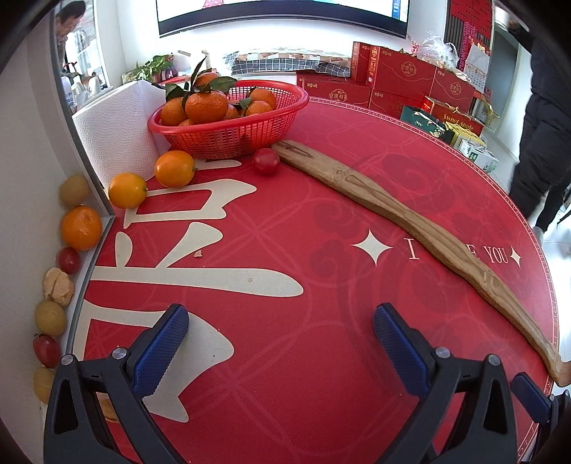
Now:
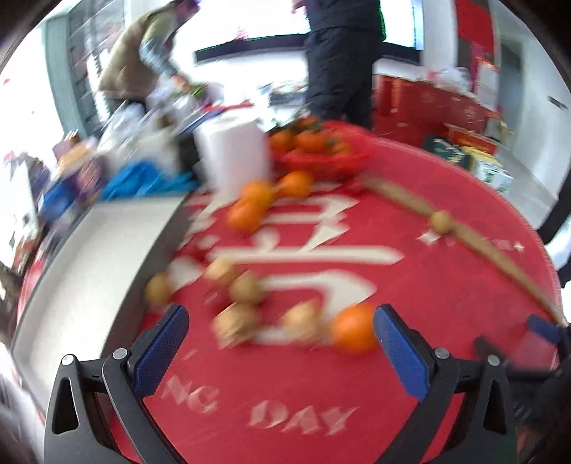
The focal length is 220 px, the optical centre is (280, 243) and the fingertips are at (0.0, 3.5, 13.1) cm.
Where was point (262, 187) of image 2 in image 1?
[127, 177]
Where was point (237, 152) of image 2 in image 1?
[110, 131]
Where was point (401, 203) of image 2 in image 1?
[338, 187]
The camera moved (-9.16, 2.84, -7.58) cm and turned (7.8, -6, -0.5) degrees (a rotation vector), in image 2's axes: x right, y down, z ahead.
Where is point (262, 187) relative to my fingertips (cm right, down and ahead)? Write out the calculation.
In image 1: (127, 177)
Lens distortion: too large to triangulate
Depth ≈ 24.0 cm
Right of the camera = (x - centre x) × depth / focal length = (262 - 280) × 24.0 / 220 = -2.0 cm
Down from the camera = (y - centre y) × depth / focal length = (187 - 243) × 24.0 / 220 = -6.1 cm
From the fingertips = (right, down, depth) - fingertips = (-2.0, -6.1, 24.0) - (0.0, 3.5, 13.1) = (-2.0, -9.6, 10.9) cm
Would closing now pinch that exact spot? no
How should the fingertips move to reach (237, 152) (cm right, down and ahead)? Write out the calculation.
In image 1: (110, 131)
Lens distortion: too large to triangulate
Depth ≈ 23.1 cm
Right of the camera ≈ -4.8 cm
Down from the camera ≈ -10.4 cm
From the fingertips = (right, down, depth) - fingertips = (-4.8, -10.4, 23.1) - (0.0, 3.5, 13.1) = (-4.8, -13.9, 10.0) cm
Would closing now pinch that exact spot? no
